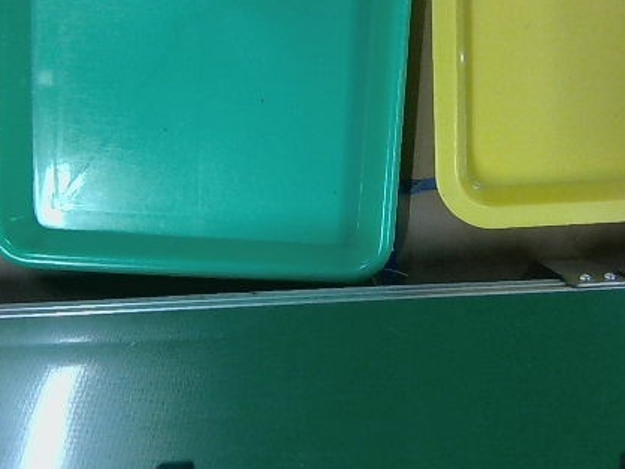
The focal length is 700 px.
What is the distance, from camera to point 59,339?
0.404 m

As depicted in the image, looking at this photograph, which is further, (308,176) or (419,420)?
(308,176)

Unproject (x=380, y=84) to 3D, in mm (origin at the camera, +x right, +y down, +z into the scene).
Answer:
(42, -93, 425)

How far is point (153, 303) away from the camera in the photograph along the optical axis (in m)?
0.404

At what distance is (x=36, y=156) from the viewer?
17.65 inches

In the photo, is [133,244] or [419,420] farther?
[133,244]

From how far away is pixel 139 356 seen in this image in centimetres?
40.5

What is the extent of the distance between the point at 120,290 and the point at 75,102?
0.407 feet

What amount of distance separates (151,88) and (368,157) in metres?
0.143

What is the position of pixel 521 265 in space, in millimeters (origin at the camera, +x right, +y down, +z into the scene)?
(141, 21, 463)

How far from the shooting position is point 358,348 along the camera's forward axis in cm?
40.2

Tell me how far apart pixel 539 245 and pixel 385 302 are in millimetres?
131

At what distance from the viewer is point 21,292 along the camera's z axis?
18.47 inches

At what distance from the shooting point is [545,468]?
413 mm

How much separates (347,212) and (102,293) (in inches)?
6.71

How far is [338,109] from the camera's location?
0.441 meters

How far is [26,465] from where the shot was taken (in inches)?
16.47

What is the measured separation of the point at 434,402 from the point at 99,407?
194 mm

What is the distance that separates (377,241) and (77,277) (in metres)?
0.199

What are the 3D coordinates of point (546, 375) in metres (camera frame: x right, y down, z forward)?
(0.137, 0.083, 0.402)
